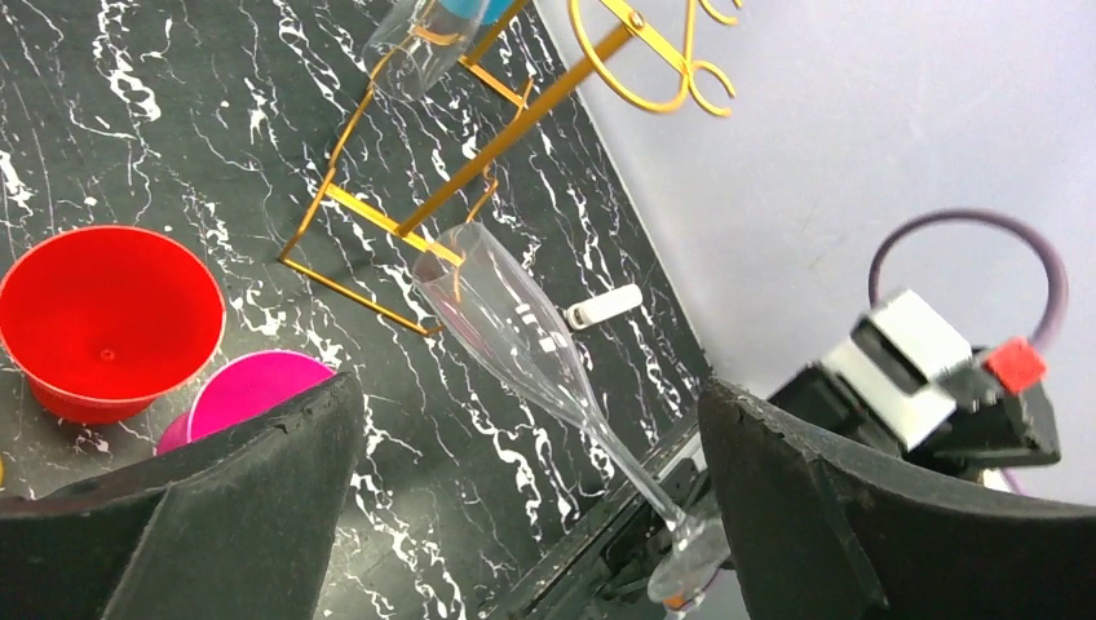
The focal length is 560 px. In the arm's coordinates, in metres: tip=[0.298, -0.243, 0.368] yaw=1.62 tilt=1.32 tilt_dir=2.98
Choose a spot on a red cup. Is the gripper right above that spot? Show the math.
Red cup: pixel (111, 302)
Where the gripper would land: (227, 471)
Error right in the image ≈ -0.094 m
Error up in the image ≈ 0.078 m
Image right, in the arm's axes = (cos(yaw), sin(yaw)) = (cos(1.62), sin(1.62)) = (-0.049, 0.999)
Image up, in the arm's axes = (-sin(yaw), cos(yaw)) = (-0.999, -0.049)
Move = error right × image right + error up × image up = -0.094 × (-0.049, 0.999) + 0.078 × (-0.999, -0.049) = (-0.073, -0.098) m
New position = tip + move = (0.298, -0.243) + (-0.073, -0.098) = (0.225, -0.341) m
Distance to move = √((-0.073)² + (-0.098)²) = 0.122 m
Lined up (within 0.02 m)? 0.122 ≥ 0.02, so no
